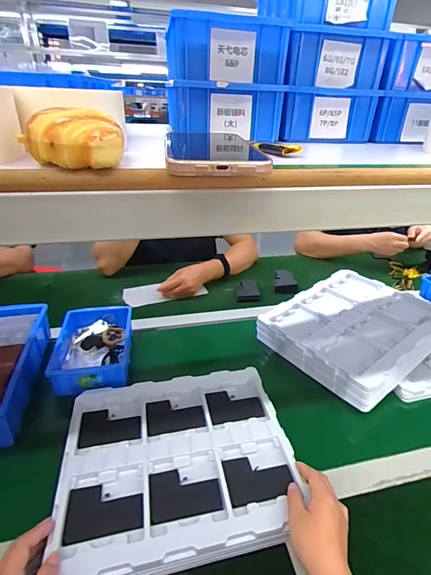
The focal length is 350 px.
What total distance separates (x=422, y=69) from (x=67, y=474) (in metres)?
0.70

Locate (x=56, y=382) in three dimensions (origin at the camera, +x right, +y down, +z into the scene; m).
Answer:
(-0.273, 0.163, 0.616)

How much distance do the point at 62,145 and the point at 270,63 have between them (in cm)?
26.7

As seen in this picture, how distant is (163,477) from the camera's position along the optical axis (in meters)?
0.48

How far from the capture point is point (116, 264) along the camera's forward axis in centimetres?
102.5

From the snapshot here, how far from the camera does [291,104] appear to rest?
1.380ft

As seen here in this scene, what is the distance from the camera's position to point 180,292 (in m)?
0.93

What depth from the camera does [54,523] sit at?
42.0cm

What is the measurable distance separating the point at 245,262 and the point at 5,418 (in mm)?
730

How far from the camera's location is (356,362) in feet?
2.10

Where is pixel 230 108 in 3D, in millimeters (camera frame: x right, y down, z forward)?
(18, -207, 399)

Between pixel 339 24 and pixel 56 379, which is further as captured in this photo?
pixel 56 379

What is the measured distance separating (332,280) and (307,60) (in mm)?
570

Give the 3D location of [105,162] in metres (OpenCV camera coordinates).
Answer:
(-0.078, -0.089, 0.249)

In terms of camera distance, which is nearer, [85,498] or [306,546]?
[306,546]

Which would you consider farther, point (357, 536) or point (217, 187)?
point (357, 536)

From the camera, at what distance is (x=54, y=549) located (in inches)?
15.70

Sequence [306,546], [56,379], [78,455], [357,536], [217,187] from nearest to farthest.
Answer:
1. [217,187]
2. [306,546]
3. [357,536]
4. [78,455]
5. [56,379]

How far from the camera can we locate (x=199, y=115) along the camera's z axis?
0.40 m

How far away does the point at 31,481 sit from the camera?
2.097 ft

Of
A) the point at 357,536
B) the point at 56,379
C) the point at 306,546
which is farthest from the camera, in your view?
the point at 56,379

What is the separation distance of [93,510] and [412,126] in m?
0.65

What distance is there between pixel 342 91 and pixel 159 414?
0.54 meters
